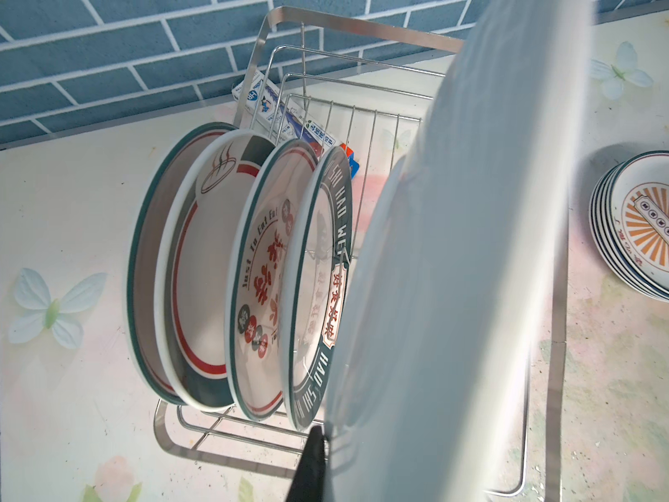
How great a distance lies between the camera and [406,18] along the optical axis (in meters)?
0.420

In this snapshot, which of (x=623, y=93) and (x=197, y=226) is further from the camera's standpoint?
(x=623, y=93)

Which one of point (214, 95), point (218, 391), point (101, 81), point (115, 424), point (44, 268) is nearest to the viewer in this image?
point (218, 391)

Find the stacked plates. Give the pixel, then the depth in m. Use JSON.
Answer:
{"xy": [663, 226], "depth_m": 0.353}

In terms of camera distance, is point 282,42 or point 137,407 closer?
point 137,407

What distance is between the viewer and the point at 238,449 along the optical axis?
0.951ft

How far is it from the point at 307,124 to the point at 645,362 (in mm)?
509

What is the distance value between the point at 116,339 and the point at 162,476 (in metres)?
0.151

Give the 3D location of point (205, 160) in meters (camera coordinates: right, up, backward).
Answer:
(-0.074, 0.048, -0.165)

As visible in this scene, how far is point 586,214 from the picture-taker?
1.272 feet

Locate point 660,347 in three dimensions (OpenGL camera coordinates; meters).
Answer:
(0.402, -0.110, -0.342)

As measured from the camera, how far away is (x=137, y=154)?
387 mm

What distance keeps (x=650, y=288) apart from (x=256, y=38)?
554 millimetres

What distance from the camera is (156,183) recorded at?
158 mm

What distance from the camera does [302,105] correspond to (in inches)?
16.47

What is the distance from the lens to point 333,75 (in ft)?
1.443

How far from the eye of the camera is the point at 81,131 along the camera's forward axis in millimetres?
397

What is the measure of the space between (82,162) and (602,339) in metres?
0.698
